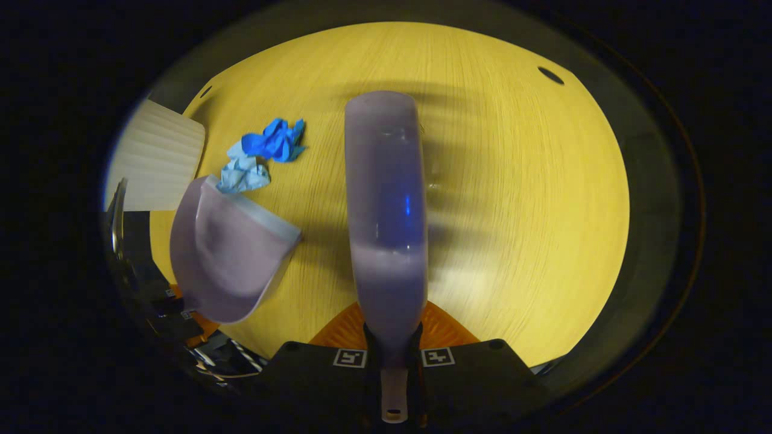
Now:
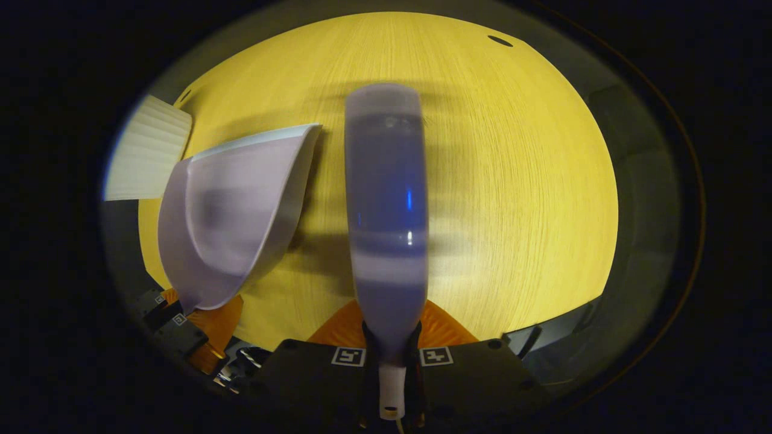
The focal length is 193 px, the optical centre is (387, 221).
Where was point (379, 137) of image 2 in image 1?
moved
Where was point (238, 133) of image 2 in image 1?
hidden
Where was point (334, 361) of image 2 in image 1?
on the gripper
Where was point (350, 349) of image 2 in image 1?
on the gripper
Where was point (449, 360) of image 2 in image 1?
on the gripper
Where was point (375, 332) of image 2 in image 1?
on the gripper
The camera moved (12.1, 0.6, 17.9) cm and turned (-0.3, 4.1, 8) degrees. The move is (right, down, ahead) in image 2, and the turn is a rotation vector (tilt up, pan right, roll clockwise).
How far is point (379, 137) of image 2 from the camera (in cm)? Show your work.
Same point in image 1: it moved, so can't triangulate
Depth by eye ~ 8.1 cm
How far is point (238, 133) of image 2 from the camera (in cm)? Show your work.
Same point in image 1: hidden, so can't triangulate
Depth by eye ~ 14.9 cm
